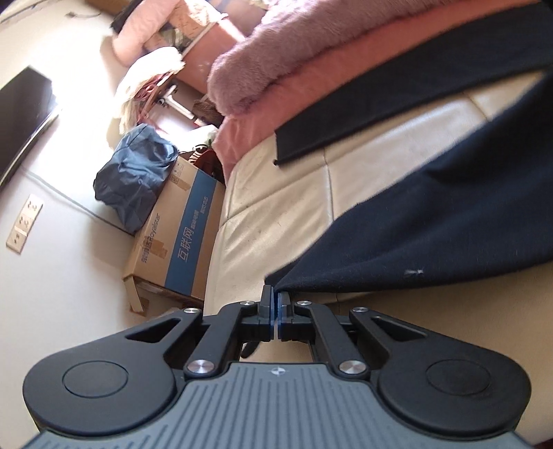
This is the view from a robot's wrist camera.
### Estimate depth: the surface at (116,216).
It's roughly 1056 mm from the lens.

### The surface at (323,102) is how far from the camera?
Its depth is about 382 mm.

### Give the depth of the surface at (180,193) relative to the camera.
1145 mm or so.

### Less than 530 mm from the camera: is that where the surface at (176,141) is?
No.

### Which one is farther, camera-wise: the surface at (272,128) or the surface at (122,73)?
It's the surface at (122,73).

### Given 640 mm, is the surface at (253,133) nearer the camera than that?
Yes.

